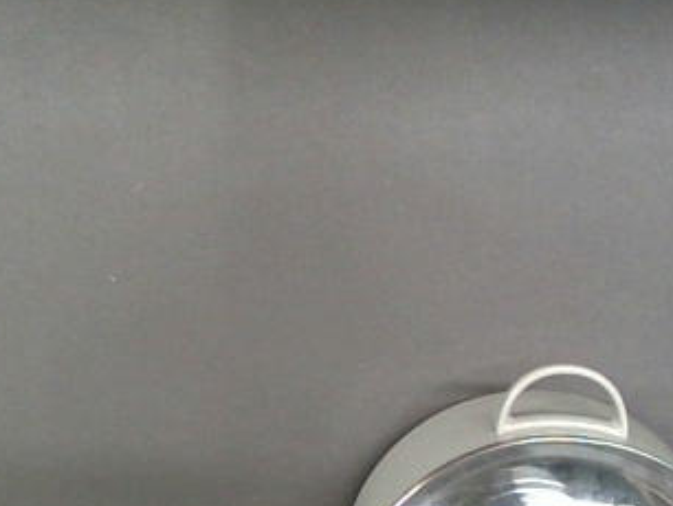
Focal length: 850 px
Where along the depth axis is the spot at [113, 177], counting from the camera, in cm? No need to be exact.
Answer: 59
What's the camera depth reading for the spot at [16, 7], in cm? No need to be exact.
Answer: 59
Looking at this photo, what's the depth of the spot at [348, 95], in cm? No need to be exact.
Answer: 58
Between the spot at [113, 177] and the spot at [20, 350], what's the distance, in cm? No need to be exact.
Answer: 14
Find the distance between the spot at [535, 183] and the camera. (Unit: cm) No need to be exact.
Answer: 57
So how far away from us is the spot at [20, 350] in this picture, in cm? No need to be exact.
Answer: 59
Between the spot at [348, 95] and the spot at [108, 419], what's the distance, in cm? No need to be exact.
Answer: 28
What's the camera's distance to the spot at [537, 53], in cm? No need to be exact.
Answer: 57
